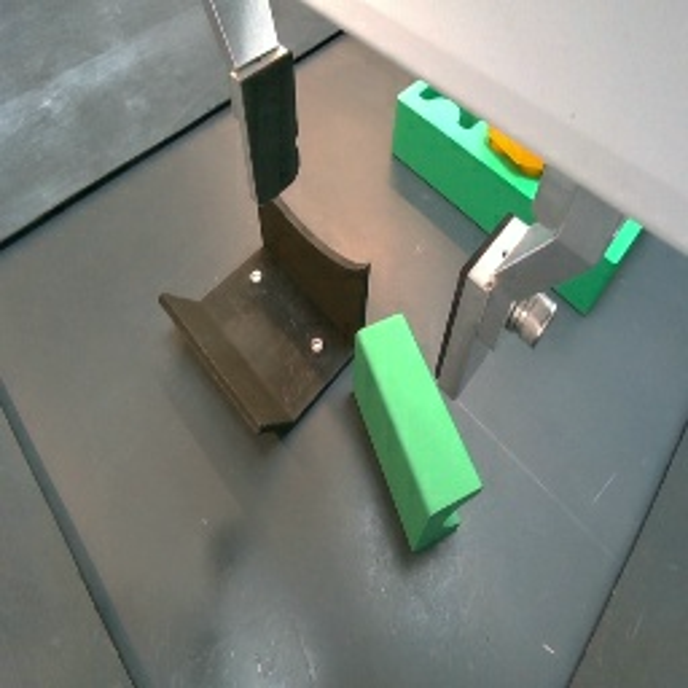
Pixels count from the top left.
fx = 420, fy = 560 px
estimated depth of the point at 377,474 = 298 mm
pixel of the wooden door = not in the image
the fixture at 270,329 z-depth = 342 mm
